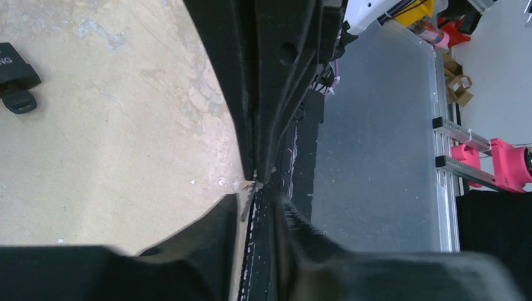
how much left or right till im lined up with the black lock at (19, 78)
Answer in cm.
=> 26.8 centimetres to the left
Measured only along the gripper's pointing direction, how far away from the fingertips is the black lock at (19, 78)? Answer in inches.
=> Around 7.0 inches
